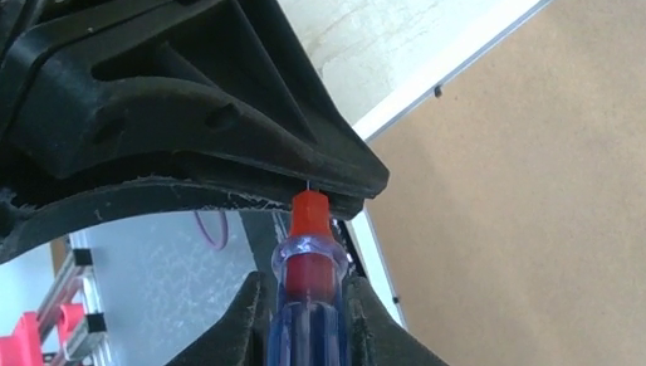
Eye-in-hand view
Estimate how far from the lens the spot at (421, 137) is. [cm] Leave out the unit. 35.4
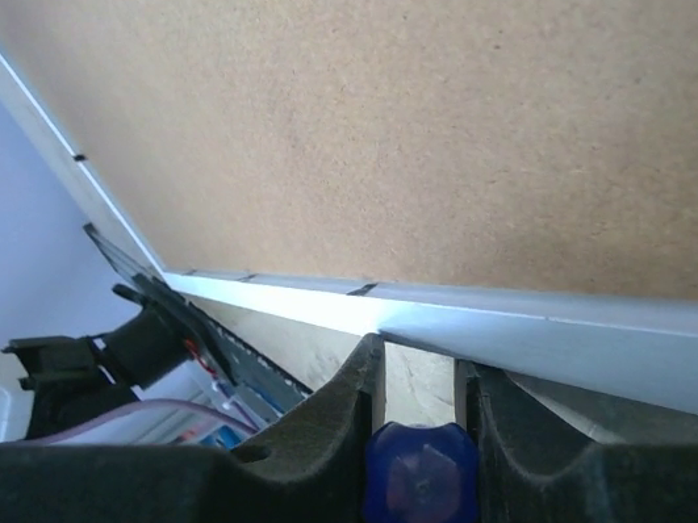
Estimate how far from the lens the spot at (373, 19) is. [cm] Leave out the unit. 9.9
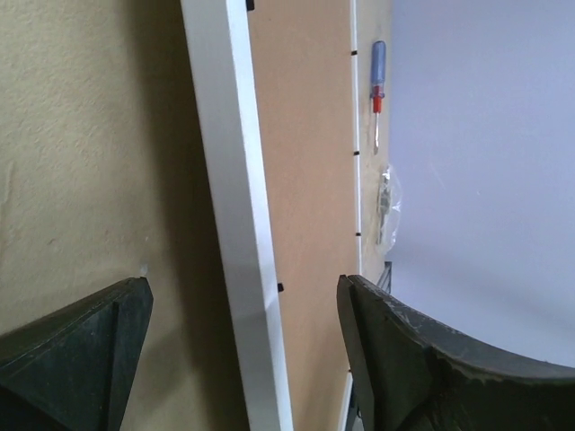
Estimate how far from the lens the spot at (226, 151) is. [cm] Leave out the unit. 13.0
